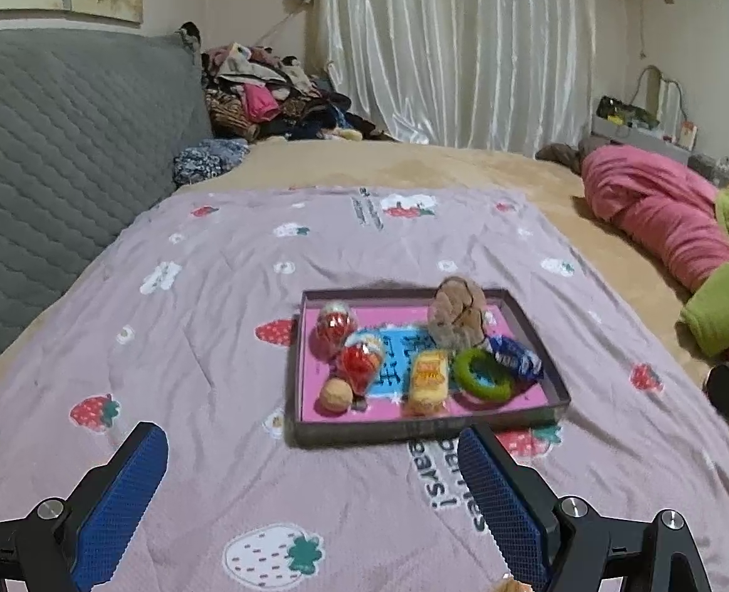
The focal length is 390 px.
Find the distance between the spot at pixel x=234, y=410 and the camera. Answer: 38.3 centimeters from the camera.
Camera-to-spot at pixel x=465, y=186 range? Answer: Maybe 109.1 centimeters.
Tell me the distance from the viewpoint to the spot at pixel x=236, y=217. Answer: Somewhere near 79.4 centimeters.
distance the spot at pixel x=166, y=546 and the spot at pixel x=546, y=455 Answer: 37.4 centimeters or so.
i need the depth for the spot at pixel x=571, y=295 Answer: The spot at pixel x=571, y=295 sits about 60.3 centimeters away.
